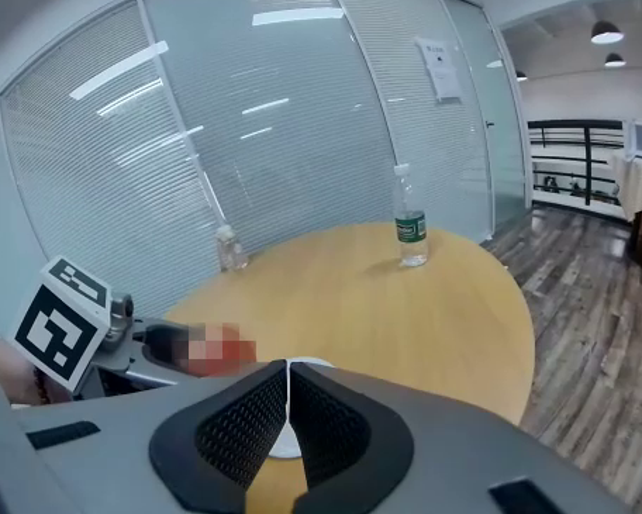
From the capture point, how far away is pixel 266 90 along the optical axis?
2.806 ft

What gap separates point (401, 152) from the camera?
1.220m

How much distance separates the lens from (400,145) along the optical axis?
1203mm

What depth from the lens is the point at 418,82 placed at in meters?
1.137

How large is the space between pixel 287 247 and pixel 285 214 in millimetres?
253

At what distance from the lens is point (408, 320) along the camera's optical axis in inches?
13.69

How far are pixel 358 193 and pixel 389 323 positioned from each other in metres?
0.959

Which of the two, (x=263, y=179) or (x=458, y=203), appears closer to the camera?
(x=263, y=179)

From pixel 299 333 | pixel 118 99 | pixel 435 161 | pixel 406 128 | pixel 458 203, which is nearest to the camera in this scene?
pixel 299 333

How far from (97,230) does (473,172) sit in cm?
255.8

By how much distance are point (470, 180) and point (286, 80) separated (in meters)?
1.550

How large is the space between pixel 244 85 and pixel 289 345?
112.3cm

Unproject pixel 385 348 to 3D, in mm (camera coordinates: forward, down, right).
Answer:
(311, 139, 100)

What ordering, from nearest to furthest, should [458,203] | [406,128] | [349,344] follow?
[349,344]
[406,128]
[458,203]

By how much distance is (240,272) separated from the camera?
78.5cm

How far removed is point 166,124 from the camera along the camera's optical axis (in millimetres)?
733

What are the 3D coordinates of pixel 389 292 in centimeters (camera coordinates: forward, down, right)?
(43.1, 7.2, 14.1)

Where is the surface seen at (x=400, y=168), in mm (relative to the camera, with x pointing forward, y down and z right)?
(407, -177, 163)

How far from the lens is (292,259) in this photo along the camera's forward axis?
2.452 ft

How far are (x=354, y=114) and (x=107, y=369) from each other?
1.330 m

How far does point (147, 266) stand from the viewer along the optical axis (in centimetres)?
86.1

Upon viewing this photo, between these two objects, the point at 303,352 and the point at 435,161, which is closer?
the point at 303,352
